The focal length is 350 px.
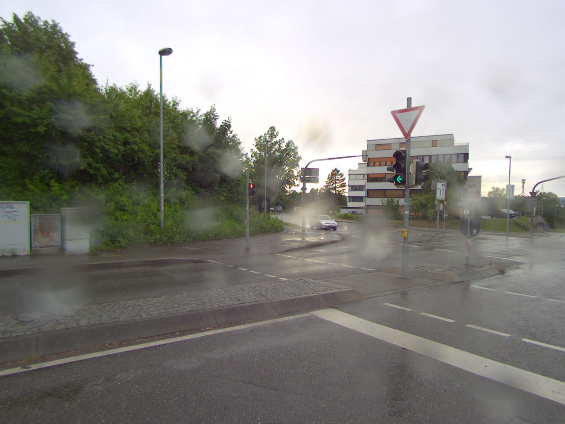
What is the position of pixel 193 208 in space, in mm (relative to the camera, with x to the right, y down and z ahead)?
(-4882, -195, 18955)

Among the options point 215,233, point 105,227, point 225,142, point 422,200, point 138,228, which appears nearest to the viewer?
point 105,227

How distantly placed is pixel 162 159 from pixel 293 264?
37.5ft

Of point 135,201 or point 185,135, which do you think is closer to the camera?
point 135,201

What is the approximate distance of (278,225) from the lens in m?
26.7

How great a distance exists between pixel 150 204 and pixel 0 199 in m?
5.59

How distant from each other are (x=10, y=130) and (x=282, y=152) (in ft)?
123

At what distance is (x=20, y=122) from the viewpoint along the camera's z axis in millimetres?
12786

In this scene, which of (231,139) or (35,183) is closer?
(35,183)

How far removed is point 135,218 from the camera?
46.4 feet

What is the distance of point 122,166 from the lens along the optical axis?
17642mm

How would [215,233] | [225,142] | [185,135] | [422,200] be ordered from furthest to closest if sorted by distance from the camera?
1. [422,200]
2. [225,142]
3. [185,135]
4. [215,233]

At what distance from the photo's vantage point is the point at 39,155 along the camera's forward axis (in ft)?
43.6

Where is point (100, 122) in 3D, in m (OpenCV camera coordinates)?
(-8.00, -3.77, 15.19)

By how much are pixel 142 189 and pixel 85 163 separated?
3.04m

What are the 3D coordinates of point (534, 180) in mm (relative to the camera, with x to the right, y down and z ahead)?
(27367, -3248, 38300)

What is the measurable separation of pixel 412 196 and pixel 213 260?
56318 millimetres

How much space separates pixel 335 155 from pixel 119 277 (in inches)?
845

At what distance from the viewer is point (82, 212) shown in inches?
448

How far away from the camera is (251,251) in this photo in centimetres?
1363

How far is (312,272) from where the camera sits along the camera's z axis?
29.1 feet

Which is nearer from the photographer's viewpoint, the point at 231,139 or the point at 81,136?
the point at 81,136

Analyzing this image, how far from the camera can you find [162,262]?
34.1ft
